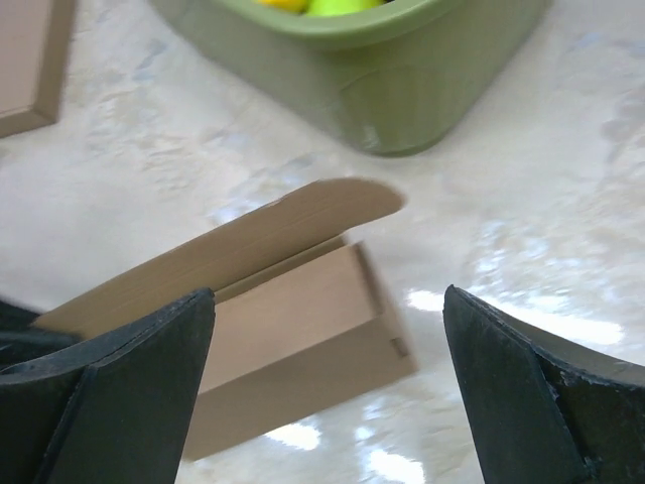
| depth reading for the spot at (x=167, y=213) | 0.376m |
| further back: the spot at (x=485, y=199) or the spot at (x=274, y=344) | the spot at (x=485, y=199) |
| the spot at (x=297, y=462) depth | 0.286m |
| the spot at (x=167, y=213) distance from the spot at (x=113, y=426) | 0.323m |
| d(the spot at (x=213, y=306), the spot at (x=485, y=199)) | 0.229m |
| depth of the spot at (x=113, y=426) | 0.081m |
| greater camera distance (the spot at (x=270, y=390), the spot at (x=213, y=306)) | the spot at (x=270, y=390) |
